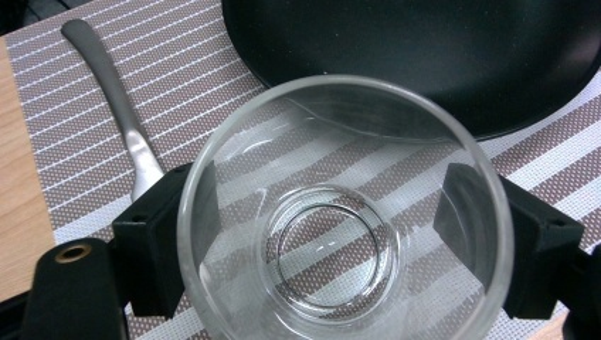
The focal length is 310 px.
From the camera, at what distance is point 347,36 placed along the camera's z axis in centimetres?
18.7

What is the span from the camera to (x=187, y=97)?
18.2cm

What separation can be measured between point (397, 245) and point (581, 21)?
16.0cm

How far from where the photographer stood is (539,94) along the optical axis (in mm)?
149

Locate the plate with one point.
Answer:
(427, 58)

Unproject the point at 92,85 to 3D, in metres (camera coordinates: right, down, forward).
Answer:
(-0.129, -0.053, 0.190)

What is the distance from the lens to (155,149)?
0.17 m

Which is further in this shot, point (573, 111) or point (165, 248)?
point (573, 111)

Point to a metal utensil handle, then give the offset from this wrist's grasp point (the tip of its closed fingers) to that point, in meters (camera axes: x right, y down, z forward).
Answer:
(118, 106), offset (-0.116, -0.044, 0.064)

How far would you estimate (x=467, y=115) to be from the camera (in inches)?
6.09

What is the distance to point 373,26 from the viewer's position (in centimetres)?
18.9

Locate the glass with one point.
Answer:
(340, 213)

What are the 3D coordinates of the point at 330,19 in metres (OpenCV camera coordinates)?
(0.019, -0.095, 0.193)

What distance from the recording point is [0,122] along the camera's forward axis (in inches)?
7.18

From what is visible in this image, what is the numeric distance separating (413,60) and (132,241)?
0.17 meters

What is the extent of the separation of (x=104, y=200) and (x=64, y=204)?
0.02m

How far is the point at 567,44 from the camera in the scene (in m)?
0.16

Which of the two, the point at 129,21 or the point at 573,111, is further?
the point at 129,21

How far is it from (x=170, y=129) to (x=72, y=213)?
66mm

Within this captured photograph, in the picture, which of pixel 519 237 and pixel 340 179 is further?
pixel 340 179
